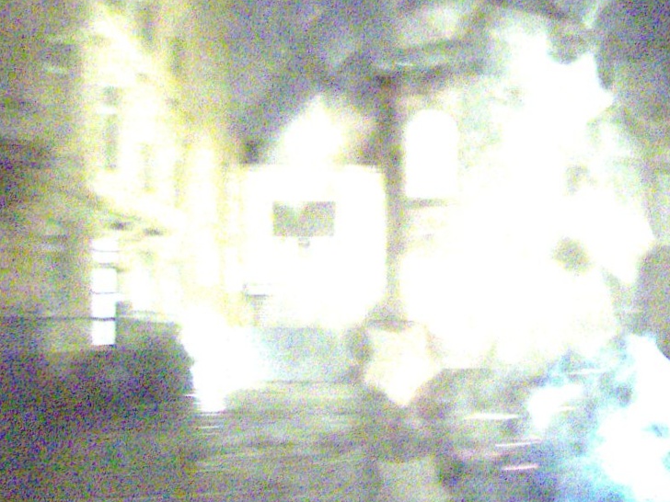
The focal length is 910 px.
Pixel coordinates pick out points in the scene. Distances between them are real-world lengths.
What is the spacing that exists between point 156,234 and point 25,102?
35.0ft

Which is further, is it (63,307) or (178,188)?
(178,188)

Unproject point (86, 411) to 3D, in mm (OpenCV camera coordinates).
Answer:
(-4332, 2777, 16853)

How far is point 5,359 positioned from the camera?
1811 centimetres

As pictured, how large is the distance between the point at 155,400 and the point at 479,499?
11.5 metres

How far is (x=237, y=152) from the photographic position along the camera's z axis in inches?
1575

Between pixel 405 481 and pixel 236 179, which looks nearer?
pixel 405 481

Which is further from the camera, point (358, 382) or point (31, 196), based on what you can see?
point (31, 196)

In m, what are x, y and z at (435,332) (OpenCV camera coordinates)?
(2.01, 1.55, 17.84)

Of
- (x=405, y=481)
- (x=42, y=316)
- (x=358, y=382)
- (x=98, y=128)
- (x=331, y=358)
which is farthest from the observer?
(x=331, y=358)

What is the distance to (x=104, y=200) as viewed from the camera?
24.2 metres

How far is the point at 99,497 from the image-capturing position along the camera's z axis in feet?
29.8

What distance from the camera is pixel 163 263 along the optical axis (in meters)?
29.2

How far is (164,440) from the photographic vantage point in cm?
1271

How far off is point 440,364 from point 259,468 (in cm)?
782

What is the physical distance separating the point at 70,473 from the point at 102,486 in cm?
85

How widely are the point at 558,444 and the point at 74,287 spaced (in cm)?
1489

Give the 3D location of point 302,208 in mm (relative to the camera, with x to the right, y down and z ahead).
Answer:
(-1263, -1714, 39788)

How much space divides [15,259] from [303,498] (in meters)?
11.8

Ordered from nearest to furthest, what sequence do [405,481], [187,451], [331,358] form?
[405,481]
[187,451]
[331,358]

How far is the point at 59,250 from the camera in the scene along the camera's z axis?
851 inches

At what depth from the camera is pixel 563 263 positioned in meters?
22.5

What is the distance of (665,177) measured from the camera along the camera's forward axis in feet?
78.7
